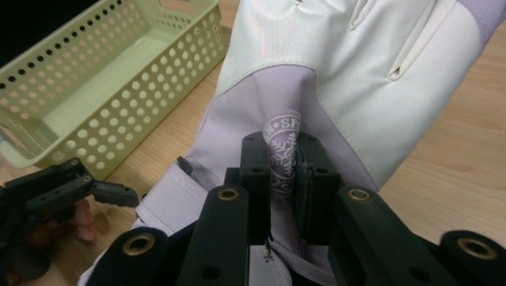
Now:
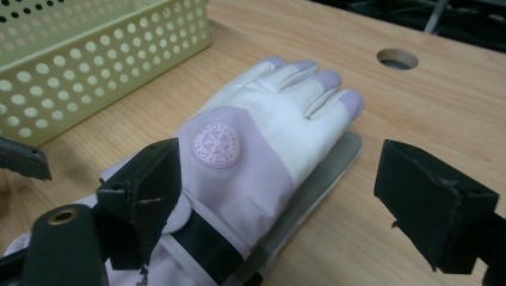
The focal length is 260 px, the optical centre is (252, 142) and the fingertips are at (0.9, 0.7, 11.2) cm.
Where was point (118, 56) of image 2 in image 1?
[156, 86]
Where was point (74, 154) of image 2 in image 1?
[140, 176]
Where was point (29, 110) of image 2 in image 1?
[100, 147]
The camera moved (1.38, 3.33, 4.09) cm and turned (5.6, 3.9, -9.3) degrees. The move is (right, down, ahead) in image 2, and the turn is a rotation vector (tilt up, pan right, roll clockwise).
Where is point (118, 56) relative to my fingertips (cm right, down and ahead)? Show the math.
Match in image 1: (156, 86)
Lens distortion: small
Corrected for the turn = (156, 86) rotated by (-5.6, -3.9, 9.3) degrees = (146, 95)
Shift in y = 95 − 56 = 39 px
Pixels from centre = 95 − 142 = -47 px
Depth = (focal length × move down − pixels from centre × move ahead) ÷ shift = (260 × 3.33 − (-47) × 4.09) ÷ 39 = (865.8 − (-192.23)) ÷ 39 = 1058.03 ÷ 39 = 27.1 cm
Right of the camera = (x − centre x) × depth ÷ focal length = (118 − 252) × 27.1 ÷ 260 = -14.0 cm
Down from the camera = (y − centre y) × depth ÷ focal length = (56 − 142) × 27.1 ÷ 260 = -9.0 cm
From the fingertips = (right, down, depth) − fingertips = (-14.0, -9.0, 27.1) − (0.9, 0.7, 11.2) = (-14.9, -9.7, 15.9) cm
If I closed now, would that point be between the fingertips? no
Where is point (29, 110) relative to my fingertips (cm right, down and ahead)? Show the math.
Match in image 1: (100, 147)
Lens distortion: small
Corrected for the turn = (100, 147) rotated by (-5.6, -3.9, 9.3) degrees = (74, 146)
Shift in x = 74 − 29 = 45 px
Pixels from centre = 74 − 252 = -178 px
Depth = (focal length × move right − pixels from centre × move ahead) ÷ shift = (260 × 1.38 − (-178) × 4.09) ÷ 45 = (358.8 − (-728.02)) ÷ 45 = 1086.82 ÷ 45 = 24.2 cm
Right of the camera ≈ -21.0 cm
Down from the camera ≈ -3.1 cm
From the fingertips = (right, down, depth) − fingertips = (-21.0, -3.1, 24.2) − (0.9, 0.7, 11.2) = (-21.9, -3.8, 13.0) cm
If I closed now, would that point be between the fingertips? no
